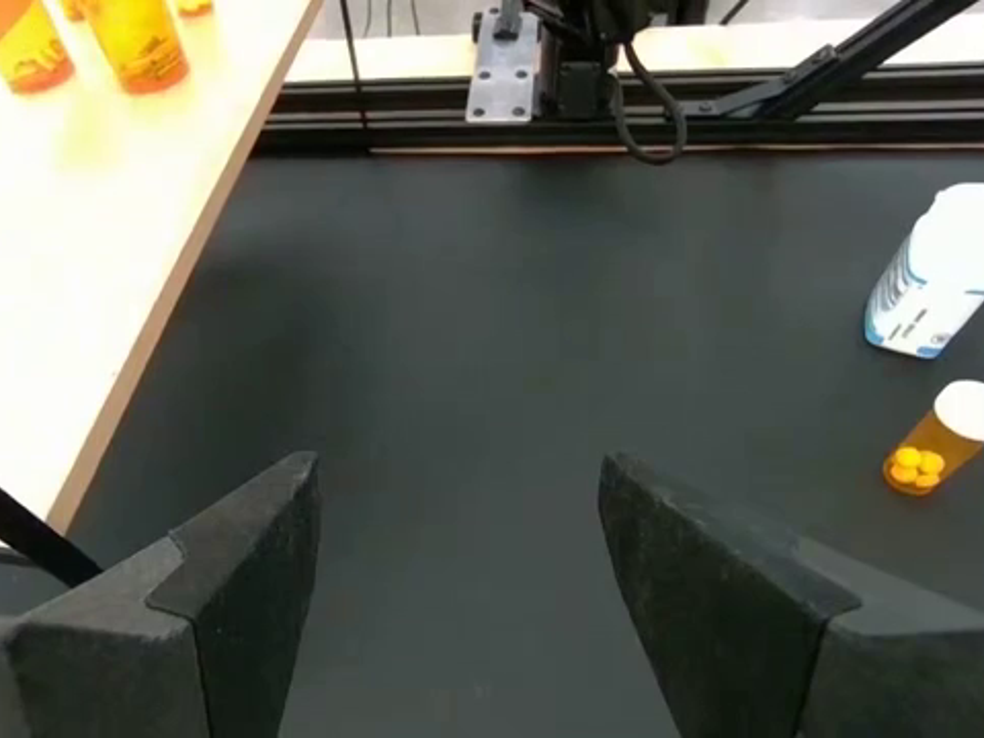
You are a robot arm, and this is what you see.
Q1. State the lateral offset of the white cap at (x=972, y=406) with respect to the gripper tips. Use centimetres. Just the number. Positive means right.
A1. 23.2

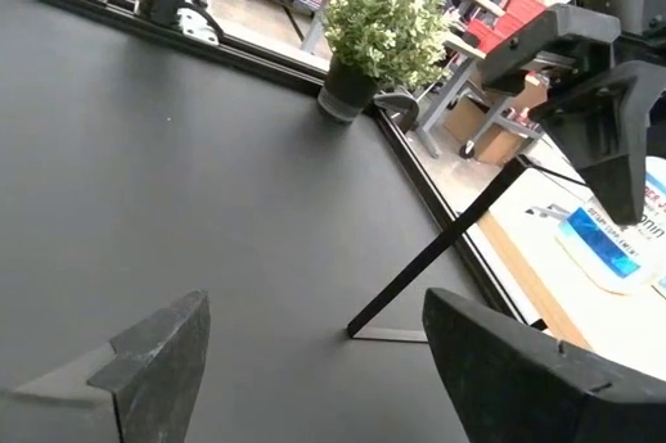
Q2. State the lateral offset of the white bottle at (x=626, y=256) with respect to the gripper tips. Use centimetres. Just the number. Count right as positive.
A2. 17.4

